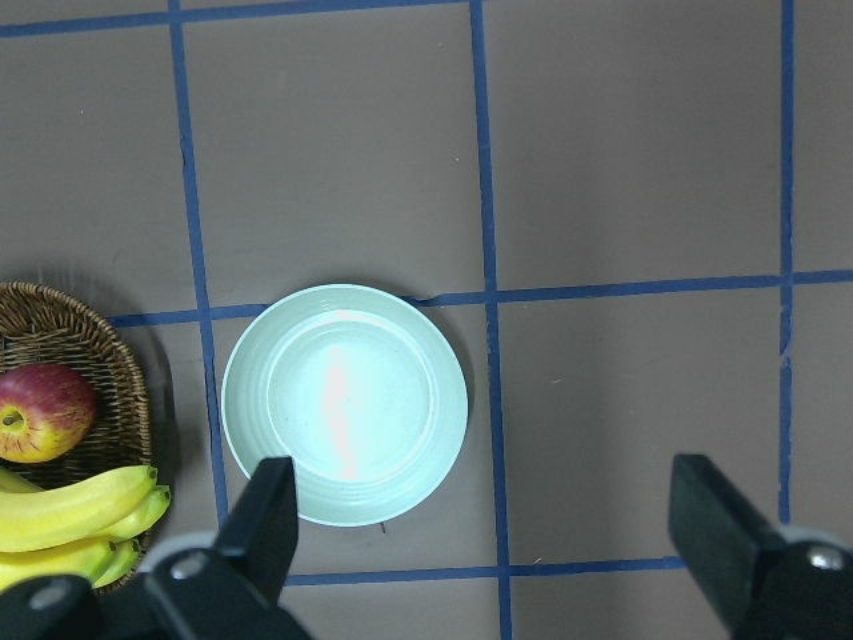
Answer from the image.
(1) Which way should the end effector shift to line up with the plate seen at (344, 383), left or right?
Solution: Left, judging by the image.
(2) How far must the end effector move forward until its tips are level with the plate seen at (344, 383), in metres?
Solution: Looks like 0.344 metres.
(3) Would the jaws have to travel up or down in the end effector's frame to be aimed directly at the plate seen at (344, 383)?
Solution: The gripper should go down.
